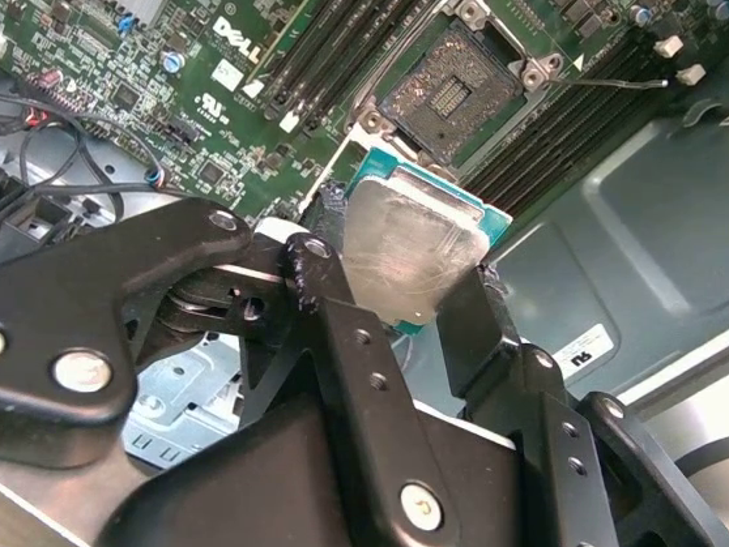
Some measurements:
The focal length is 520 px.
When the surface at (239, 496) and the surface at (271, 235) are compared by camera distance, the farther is the surface at (271, 235).
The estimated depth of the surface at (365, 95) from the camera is twenty-seven centimetres.
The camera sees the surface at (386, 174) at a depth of fourteen centimetres.
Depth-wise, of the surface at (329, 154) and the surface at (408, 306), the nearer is the surface at (408, 306).
